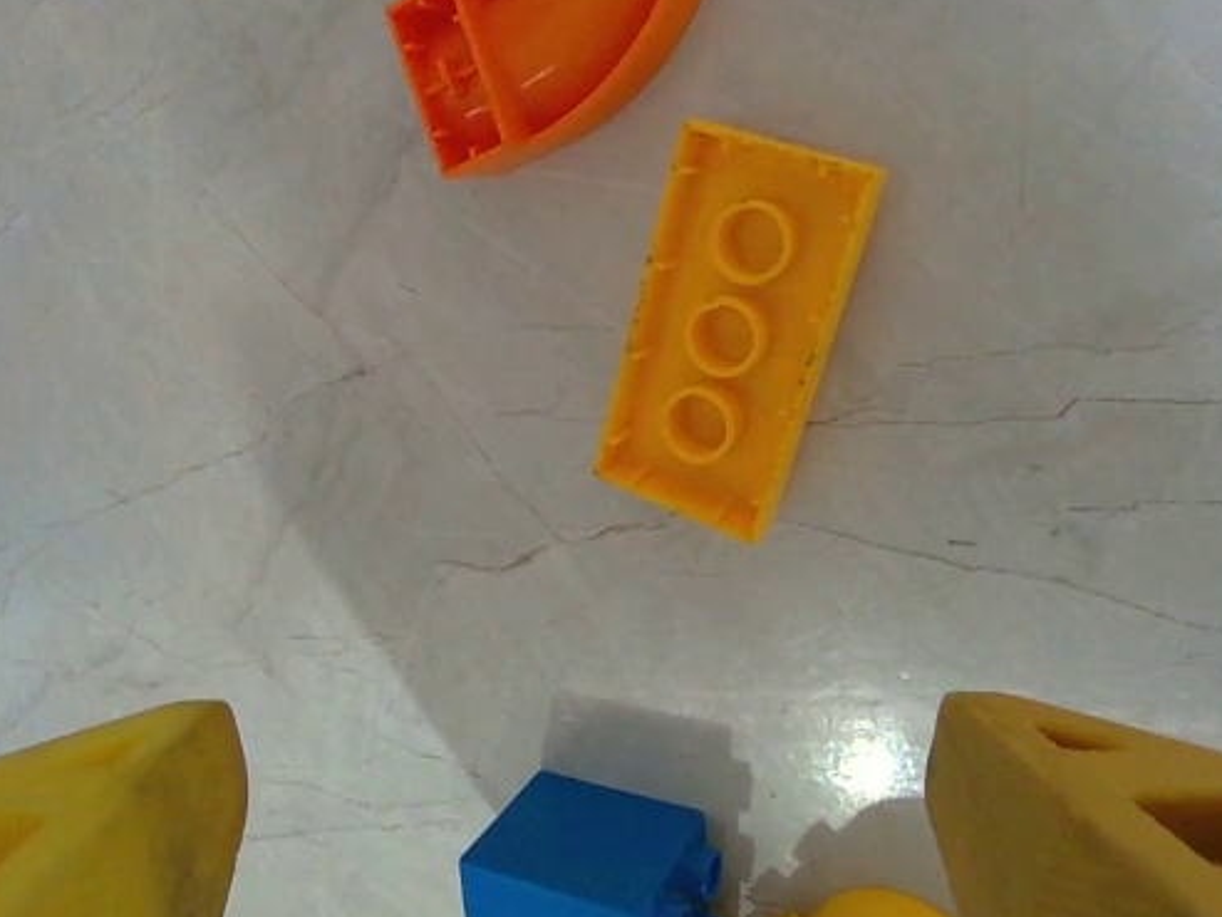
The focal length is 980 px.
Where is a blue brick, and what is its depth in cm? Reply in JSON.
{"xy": [593, 878], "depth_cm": 17.8}
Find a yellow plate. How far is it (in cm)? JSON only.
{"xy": [742, 325], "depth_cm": 16.0}
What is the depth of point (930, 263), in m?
0.153
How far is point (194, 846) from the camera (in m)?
0.083
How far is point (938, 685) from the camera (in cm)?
16.6
